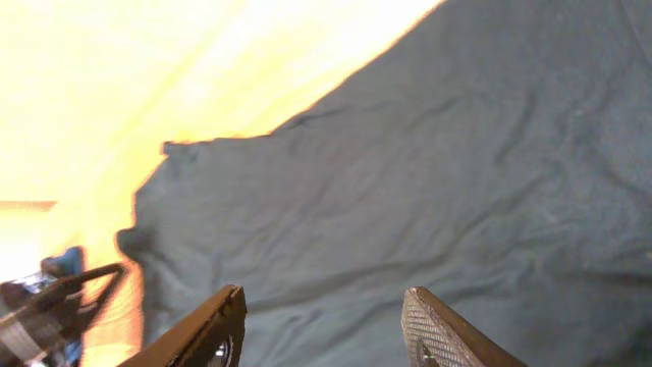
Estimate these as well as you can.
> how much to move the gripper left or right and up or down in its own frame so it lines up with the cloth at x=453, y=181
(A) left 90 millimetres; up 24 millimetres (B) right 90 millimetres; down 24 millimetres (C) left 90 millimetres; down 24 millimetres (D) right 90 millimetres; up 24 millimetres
B
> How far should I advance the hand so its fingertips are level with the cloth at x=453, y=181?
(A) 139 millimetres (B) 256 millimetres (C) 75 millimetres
A
